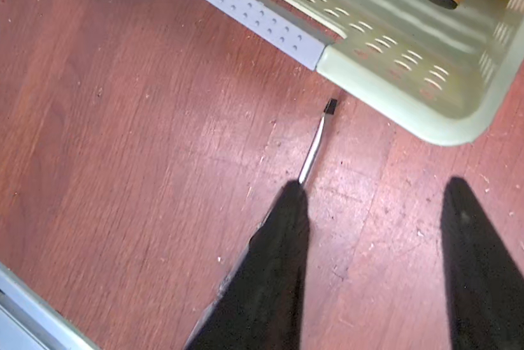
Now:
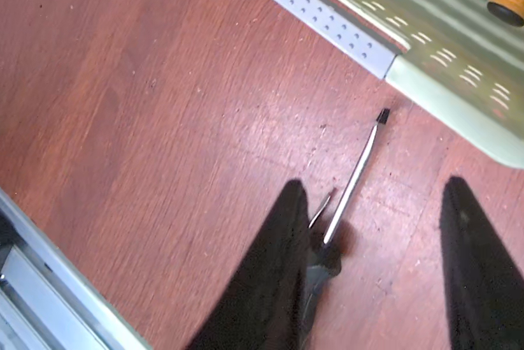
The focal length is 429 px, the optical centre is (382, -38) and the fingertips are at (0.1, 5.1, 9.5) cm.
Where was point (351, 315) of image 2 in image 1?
[311, 303]
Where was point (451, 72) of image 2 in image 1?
[385, 58]
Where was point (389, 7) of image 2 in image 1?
out of view
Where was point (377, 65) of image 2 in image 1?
[308, 57]
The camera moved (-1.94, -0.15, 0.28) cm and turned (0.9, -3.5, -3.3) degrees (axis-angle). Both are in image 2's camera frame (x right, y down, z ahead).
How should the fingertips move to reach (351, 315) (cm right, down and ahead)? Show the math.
Same point in image 1: (311, 303)
Lens distortion: small
Corrected for the turn = (311, 303) rotated by (-0.9, 3.5, 3.3) degrees = (317, 307)
Disparity in x = 317 − 351 = -34 px
Pixels from centre = 317 − 382 = -65 px
Depth = (focal length × move right − pixels from centre × move ahead) / disparity = (429 × (-1.94) − (-65) × 0.28) / (-34) = (-832.26 − (-18.2)) / (-34) = -814.06 / (-34) = 23.9 cm
Right of the camera ≈ -1.7 cm
Down from the camera ≈ 18.3 cm
From the fingertips = (right, down, depth) − fingertips = (-1.7, 18.3, 23.9) − (0.1, 5.1, 9.5) = (-1.8, 13.2, 14.4) cm
Would closing now pinch that exact spot? no
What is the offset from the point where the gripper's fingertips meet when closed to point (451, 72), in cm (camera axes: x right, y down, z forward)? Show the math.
Same point in image 1: (385, 58)
Lens distortion: small
Corrected for the turn = (385, 58) rotated by (-0.9, 3.5, 3.3) degrees = (406, 66)
Disparity in x = 406 − 451 = -45 px
Pixels from centre = 406 − 382 = 24 px
Depth = (focal length × move right − pixels from centre × move ahead) / disparity = (429 × (-1.94) − 24 × 0.28) / (-45) = (-832.26 − 6.72) / (-45) = -838.98 / (-45) = 18.6 cm
Right of the camera ≈ 3.0 cm
Down from the camera ≈ 4.4 cm
From the fingertips = (right, down, depth) − fingertips = (3.0, 4.4, 18.6) − (0.1, 5.1, 9.5) = (2.9, -0.7, 9.1) cm
Would closing now pinch that exact spot? no
